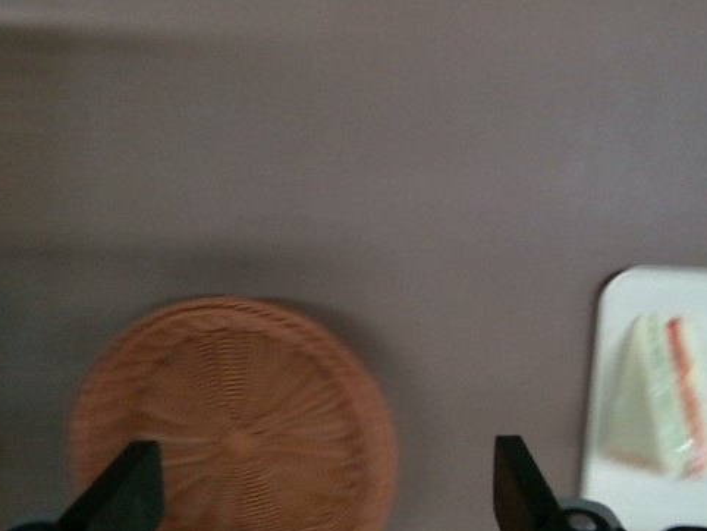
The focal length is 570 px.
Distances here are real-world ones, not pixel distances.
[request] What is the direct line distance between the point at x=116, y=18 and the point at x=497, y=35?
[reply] Roughly 0.349 metres.
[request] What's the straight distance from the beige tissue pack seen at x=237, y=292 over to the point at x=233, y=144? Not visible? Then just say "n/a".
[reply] n/a
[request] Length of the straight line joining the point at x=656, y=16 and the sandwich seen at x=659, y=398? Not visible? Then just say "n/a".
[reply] Roughly 0.352 metres.
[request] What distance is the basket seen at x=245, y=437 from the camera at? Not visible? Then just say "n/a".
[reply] Roughly 0.559 metres.
